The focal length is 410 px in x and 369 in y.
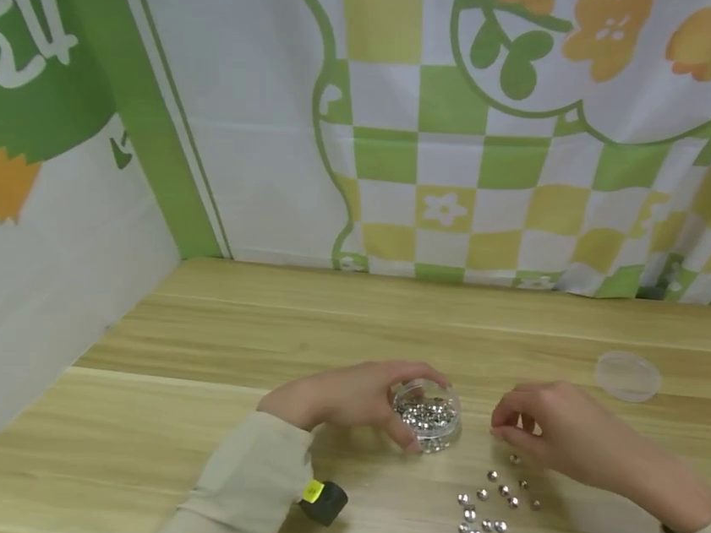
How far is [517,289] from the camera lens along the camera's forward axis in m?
0.584

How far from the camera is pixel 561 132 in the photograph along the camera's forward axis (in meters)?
0.425

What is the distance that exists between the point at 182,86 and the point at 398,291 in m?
0.478

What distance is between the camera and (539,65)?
0.387 meters

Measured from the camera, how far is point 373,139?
1.544 ft

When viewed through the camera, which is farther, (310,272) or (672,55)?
(310,272)

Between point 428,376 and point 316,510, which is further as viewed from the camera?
point 428,376

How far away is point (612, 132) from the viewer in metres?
0.411

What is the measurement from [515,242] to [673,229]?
226 millimetres

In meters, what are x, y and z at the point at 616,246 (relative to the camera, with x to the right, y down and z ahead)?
(0.342, -0.030, 0.502)

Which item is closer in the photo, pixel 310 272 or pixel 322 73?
pixel 322 73

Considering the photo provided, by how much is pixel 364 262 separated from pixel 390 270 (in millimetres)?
41

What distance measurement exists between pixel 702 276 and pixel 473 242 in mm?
316

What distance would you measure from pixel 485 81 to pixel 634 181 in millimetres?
214

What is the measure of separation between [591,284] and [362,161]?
372 mm

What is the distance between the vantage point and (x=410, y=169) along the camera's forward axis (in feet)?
1.587

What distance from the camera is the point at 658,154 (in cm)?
41.0

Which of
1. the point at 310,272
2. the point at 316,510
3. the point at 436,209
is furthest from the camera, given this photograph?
the point at 310,272

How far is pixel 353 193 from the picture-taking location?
0.530 metres

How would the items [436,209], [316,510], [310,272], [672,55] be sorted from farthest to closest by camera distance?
[310,272] → [436,209] → [672,55] → [316,510]

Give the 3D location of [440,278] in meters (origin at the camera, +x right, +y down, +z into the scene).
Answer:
(0.127, 0.020, 0.607)

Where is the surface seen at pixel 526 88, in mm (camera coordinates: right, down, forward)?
(170, -198, 400)

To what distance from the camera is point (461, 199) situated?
49.7cm
